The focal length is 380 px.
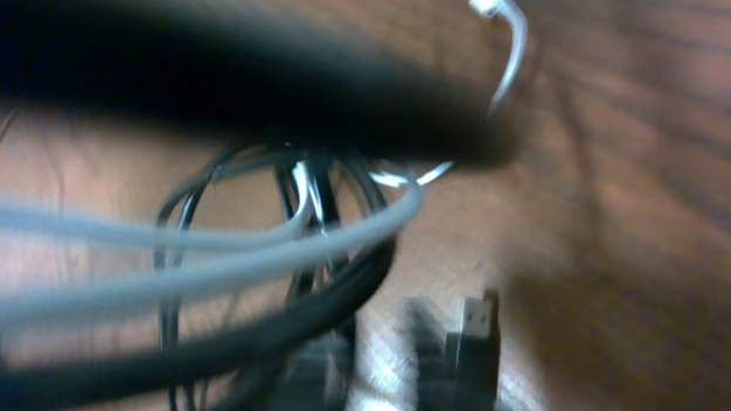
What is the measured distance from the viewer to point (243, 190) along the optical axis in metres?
0.23

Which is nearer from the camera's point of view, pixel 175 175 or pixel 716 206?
pixel 716 206

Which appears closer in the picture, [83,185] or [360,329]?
[360,329]

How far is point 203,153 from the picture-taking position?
267 mm

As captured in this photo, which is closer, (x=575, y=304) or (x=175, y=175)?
(x=575, y=304)

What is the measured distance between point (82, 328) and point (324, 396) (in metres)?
0.32

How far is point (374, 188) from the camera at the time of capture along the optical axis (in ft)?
0.56

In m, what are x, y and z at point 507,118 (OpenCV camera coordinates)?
(0.056, -0.034, 0.150)

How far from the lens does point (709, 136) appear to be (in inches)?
4.46

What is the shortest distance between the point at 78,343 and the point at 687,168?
380mm

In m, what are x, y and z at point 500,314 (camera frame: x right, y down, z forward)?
(0.046, 0.037, 0.130)

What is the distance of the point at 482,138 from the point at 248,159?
5.70 inches

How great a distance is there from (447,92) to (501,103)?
0.03 meters

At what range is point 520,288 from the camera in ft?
0.42

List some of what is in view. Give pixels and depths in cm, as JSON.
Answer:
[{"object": "flat USB plug", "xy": [477, 320], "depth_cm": 12.9}]

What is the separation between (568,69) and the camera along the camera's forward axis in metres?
0.14

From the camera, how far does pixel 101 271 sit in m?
0.30

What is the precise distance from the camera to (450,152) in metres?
0.16
